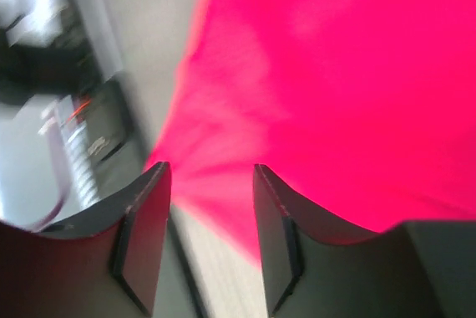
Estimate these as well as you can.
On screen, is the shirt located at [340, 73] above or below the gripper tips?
above
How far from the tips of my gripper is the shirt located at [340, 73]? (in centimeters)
about 9.1 cm
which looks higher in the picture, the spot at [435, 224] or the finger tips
the finger tips
